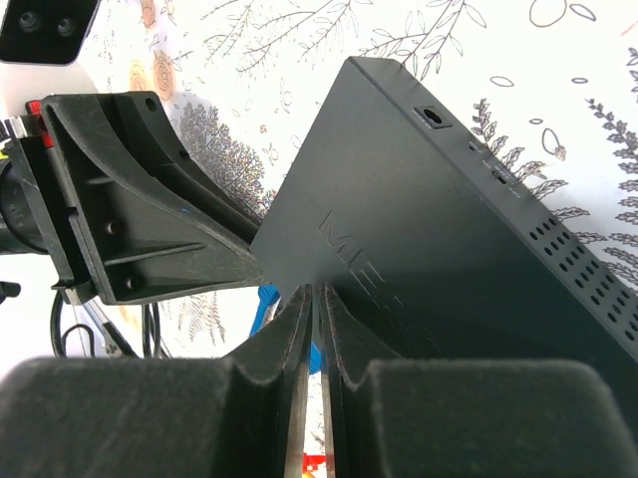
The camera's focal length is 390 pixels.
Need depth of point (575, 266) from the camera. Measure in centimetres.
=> Depth: 9.7 centimetres.
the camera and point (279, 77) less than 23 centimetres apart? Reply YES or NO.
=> YES
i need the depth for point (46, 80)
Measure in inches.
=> It's 7.8 inches away.
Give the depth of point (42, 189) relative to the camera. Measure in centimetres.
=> About 17.4 centimetres from the camera.
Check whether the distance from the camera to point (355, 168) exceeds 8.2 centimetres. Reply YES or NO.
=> YES
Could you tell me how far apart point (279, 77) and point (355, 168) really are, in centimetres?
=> I'd say 7.6 centimetres.
